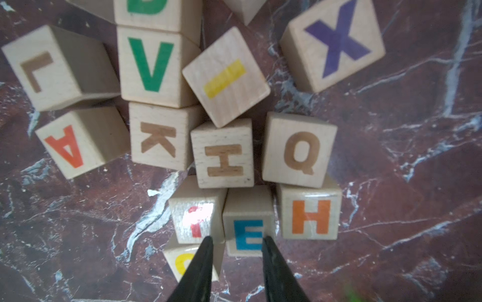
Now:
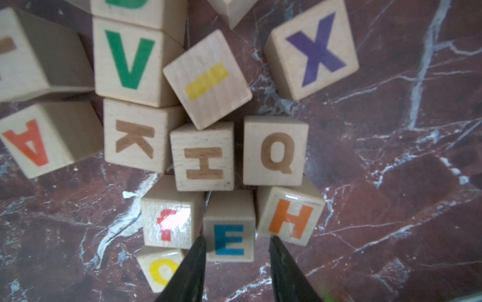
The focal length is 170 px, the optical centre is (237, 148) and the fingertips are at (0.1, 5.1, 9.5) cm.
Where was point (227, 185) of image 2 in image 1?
[247, 181]
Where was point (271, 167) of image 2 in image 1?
[293, 167]
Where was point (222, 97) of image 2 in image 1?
[240, 94]
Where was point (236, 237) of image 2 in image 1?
[256, 232]
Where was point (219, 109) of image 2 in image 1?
[237, 106]
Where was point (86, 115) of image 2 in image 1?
[113, 119]
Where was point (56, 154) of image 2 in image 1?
[90, 156]
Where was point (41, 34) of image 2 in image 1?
[72, 47]
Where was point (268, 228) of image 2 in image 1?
[288, 223]
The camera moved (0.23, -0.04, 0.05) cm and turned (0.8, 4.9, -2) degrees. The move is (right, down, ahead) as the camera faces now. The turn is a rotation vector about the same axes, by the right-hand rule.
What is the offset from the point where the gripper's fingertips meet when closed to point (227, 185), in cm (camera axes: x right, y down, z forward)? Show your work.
Match in image 1: (247, 181)
Lens distortion: small
Without the rotation = (247, 181) rotated by (-0.8, -4.9, 2) degrees = (231, 184)
Disparity in x = 231 - 227 = 4 px, too small to triangulate
Depth ~ 8.7 cm
Right of the camera = (x - centre x) * depth / focal length = (227 - 237) * 8.7 / 170 = -0.5 cm
Down from the camera = (y - centre y) * depth / focal length = (185 - 148) * 8.7 / 170 = 1.9 cm
Offset = (right, down, depth) - fingertips = (-0.5, 1.9, 8.7) - (0.1, 5.1, 9.5) = (-0.6, -3.2, -0.8) cm
Between the fingers? no
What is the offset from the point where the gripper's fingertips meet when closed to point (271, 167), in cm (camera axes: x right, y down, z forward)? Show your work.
Match in image 1: (293, 167)
Lens distortion: small
Without the rotation = (293, 167) rotated by (-0.8, -4.9, 2) degrees = (277, 171)
Disparity in x = 277 - 271 = 6 px, too small to triangulate
Depth ~ 8.4 cm
Right of the camera = (x - centre x) * depth / focal length = (271 - 237) * 8.4 / 170 = 1.7 cm
Down from the camera = (y - centre y) * depth / focal length = (167 - 148) * 8.4 / 170 = 0.9 cm
Offset = (right, down, depth) - fingertips = (1.7, 0.9, 8.4) - (0.1, 5.1, 9.5) = (1.6, -4.2, -1.1) cm
Between the fingers? no
